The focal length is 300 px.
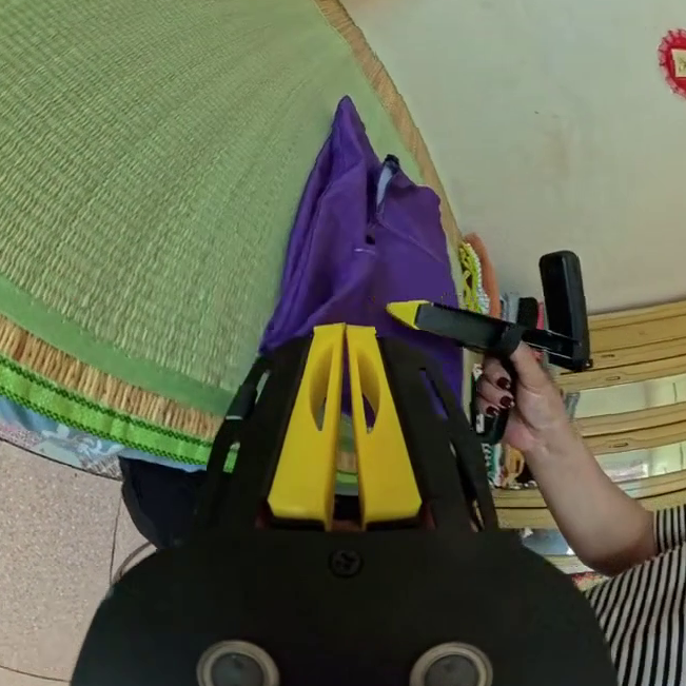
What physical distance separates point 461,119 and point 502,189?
0.36 metres

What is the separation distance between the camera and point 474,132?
0.88 meters

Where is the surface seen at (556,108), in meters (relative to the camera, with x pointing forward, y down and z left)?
(0.689, -0.844, -0.770)

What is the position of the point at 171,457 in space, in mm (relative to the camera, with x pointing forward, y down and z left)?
(158, 71, 106)

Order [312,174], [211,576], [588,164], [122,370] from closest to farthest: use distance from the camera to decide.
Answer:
[211,576] → [122,370] → [312,174] → [588,164]

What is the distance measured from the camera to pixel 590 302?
5.041 ft

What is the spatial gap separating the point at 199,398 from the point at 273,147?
0.28 m

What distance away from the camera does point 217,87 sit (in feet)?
0.72

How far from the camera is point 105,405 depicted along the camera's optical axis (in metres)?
0.13

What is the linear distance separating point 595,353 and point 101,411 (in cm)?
222.9

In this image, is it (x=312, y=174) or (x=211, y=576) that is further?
(x=312, y=174)

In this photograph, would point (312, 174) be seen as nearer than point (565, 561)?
Yes

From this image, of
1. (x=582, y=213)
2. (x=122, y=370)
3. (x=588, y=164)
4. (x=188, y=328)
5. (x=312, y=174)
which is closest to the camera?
(x=122, y=370)

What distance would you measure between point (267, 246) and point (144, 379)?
0.16 metres

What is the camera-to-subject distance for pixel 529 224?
1.18 meters

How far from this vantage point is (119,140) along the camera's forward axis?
0.14 m

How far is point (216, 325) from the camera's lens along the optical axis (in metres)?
0.20

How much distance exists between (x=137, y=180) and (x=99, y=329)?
0.349 feet

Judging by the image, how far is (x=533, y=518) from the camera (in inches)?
54.39

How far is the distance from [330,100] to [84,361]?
525 millimetres

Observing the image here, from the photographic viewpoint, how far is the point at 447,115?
2.801 feet

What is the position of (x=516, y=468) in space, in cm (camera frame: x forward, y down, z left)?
(86.1, 43.0, -59.4)

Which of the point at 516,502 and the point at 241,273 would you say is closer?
the point at 241,273
